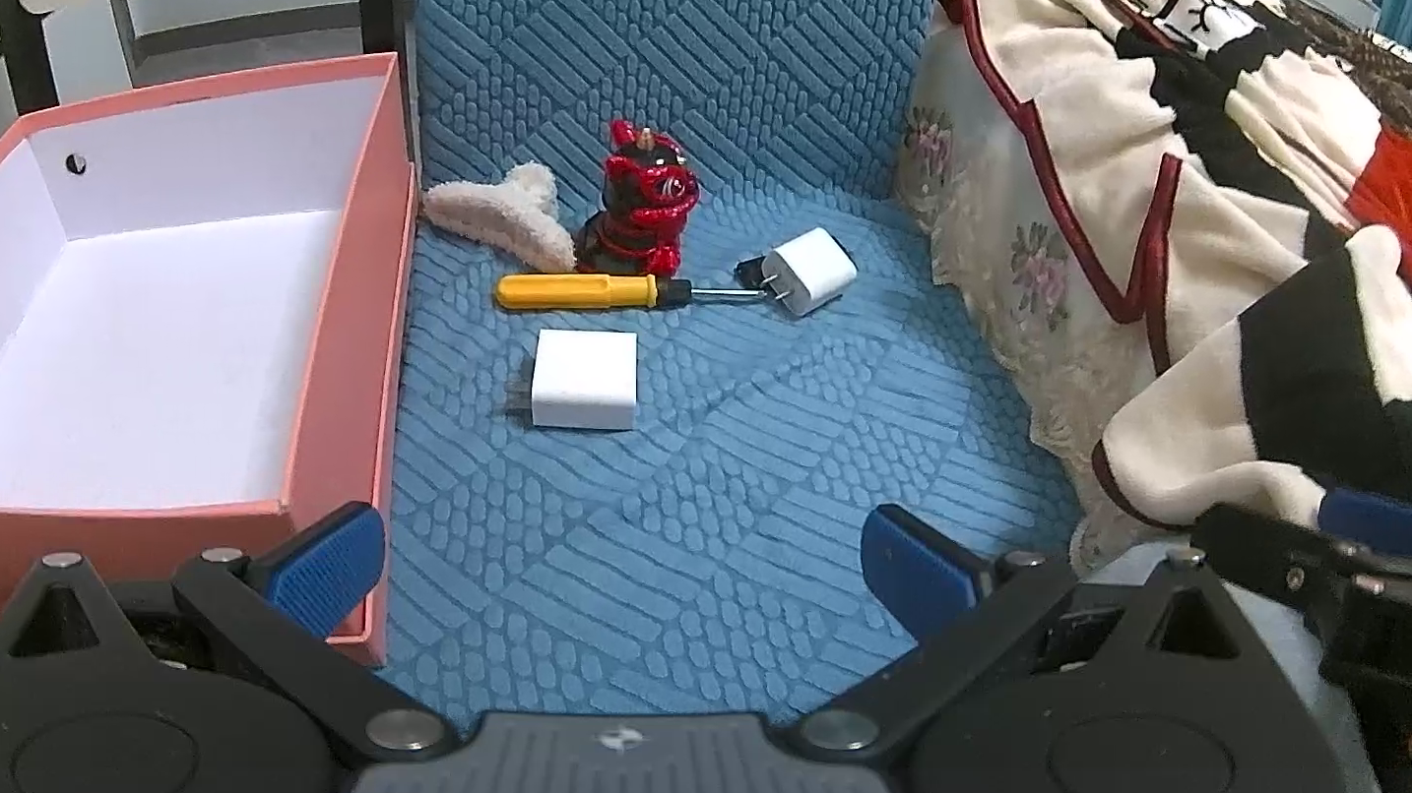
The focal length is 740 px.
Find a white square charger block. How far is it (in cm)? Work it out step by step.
Location: (585, 379)
Edges: (533, 378), (635, 381)
Span in pixels = sqrt((635 - 533)**2 + (381 - 378)**2) = 102 px
True span ~ 5.1 cm
Depth = focal length * true span / span in pixels = 740 * 5.1 / 102 = 37.0 cm
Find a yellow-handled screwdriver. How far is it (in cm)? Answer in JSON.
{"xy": [593, 293], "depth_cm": 43.9}
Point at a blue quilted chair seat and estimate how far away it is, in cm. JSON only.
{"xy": [726, 470], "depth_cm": 36.7}
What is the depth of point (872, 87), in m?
0.503
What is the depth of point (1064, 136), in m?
0.359
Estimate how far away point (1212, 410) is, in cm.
25.6
